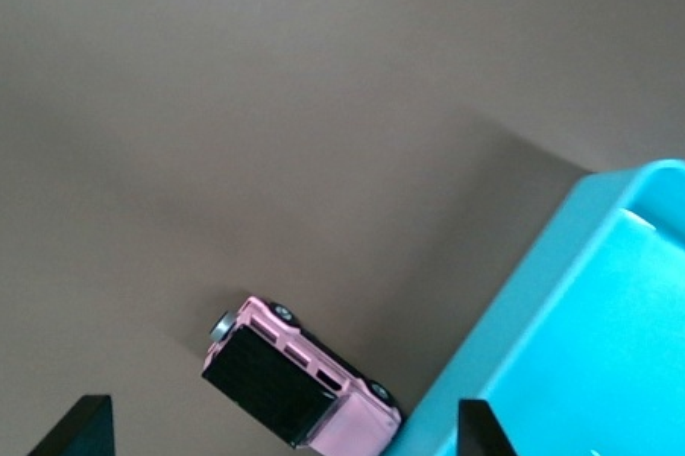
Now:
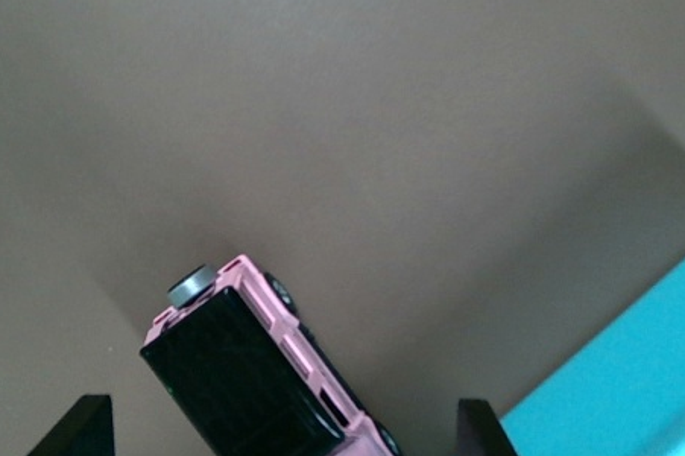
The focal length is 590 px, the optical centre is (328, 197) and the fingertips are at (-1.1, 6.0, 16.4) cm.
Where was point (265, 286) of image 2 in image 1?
[269, 314]
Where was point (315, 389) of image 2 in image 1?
[312, 372]
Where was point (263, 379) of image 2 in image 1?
[277, 374]
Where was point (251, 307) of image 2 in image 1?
[260, 333]
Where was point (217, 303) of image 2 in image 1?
[238, 336]
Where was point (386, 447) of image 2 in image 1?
[374, 395]
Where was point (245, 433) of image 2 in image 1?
[276, 409]
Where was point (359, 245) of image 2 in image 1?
[327, 267]
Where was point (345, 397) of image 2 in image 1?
[339, 369]
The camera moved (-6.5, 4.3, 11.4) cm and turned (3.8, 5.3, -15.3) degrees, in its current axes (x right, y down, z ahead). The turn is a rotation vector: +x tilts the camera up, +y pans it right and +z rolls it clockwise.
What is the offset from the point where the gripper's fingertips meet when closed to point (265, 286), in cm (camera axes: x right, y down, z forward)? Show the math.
Match in image 1: (269, 314)
Lens distortion: small
With the camera's turn undone = (269, 314) rotated by (-3.8, -5.3, 15.3) degrees = (177, 329)
Parallax in x = 177 - 265 = -88 px
Pixels from centre = 177 - 328 = -151 px
Depth = (focal length · move right - pixels from centre · move ahead) / parallax = (590 · (-6.5) - (-151) · 11.4) / (-88) = (-3835 - (-1721.4)) / (-88) = -2113.6 / (-88) = 24.0 cm
Right of the camera = (x - centre x) · depth / focal length = (265 - 328) · 24.0 / 590 = -2.6 cm
Down from the camera = (y - centre y) · depth / focal length = (286 - 197) · 24.0 / 590 = 3.6 cm
Offset = (right, down, depth) - fingertips = (-2.6, 3.6, 24.0) - (-1.1, 6.0, 16.4) = (-1.5, -2.4, 7.6) cm
Between the fingers? no
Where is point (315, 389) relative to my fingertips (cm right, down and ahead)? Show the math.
Match in image 1: (312, 372)
Lens distortion: small
With the camera's turn undone = (312, 372) rotated by (-3.8, -5.3, 15.3) degrees = (204, 399)
Parallax in x = 204 - 315 = -111 px
Pixels from centre = 204 - 328 = -124 px
Depth = (focal length · move right - pixels from centre · move ahead) / parallax = (590 · (-6.5) - (-124) · 11.4) / (-111) = (-3835 - (-1413.6)) / (-111) = -2421.4 / (-111) = 21.8 cm
Right of the camera = (x - centre x) · depth / focal length = (315 - 328) · 21.8 / 590 = -0.5 cm
Down from the camera = (y - centre y) · depth / focal length = (389 - 197) · 21.8 / 590 = 7.1 cm
Offset = (right, down, depth) - fingertips = (-0.5, 7.1, 21.8) - (-1.1, 6.0, 16.4) = (0.6, 1.1, 5.4) cm
Between the fingers? no
